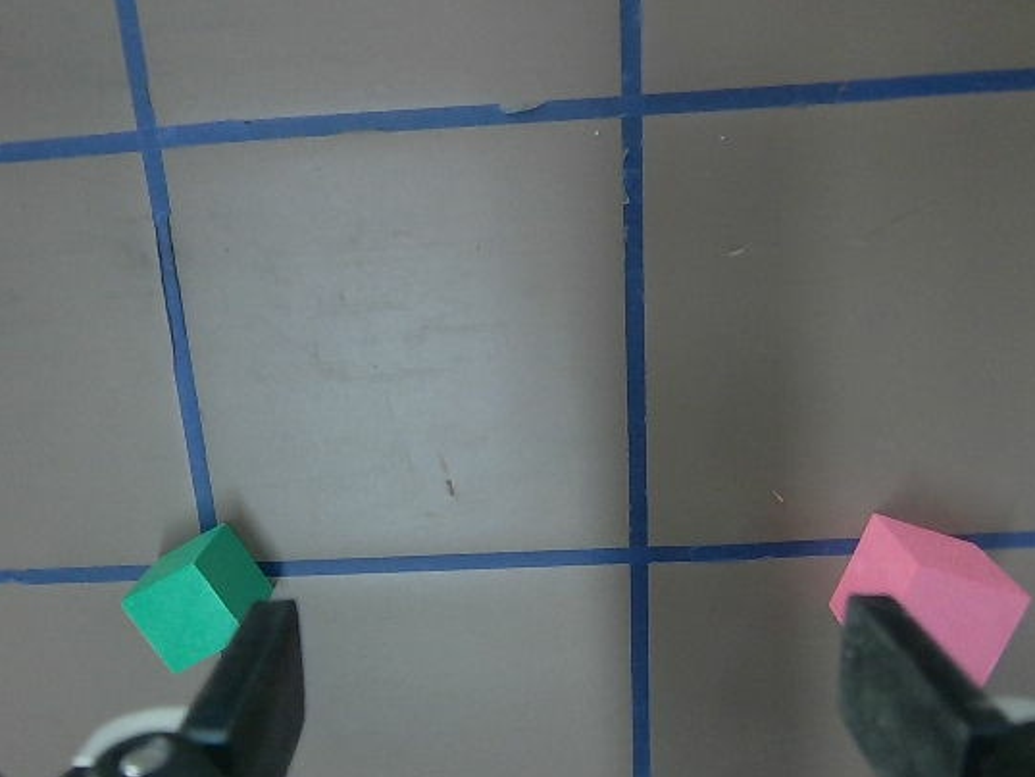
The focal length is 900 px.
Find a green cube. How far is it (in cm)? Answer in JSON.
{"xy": [189, 606], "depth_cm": 45.6}
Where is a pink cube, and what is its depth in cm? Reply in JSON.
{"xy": [955, 589], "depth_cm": 42.9}
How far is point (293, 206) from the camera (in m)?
0.453
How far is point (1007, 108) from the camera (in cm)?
42.7
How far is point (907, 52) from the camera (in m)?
0.422
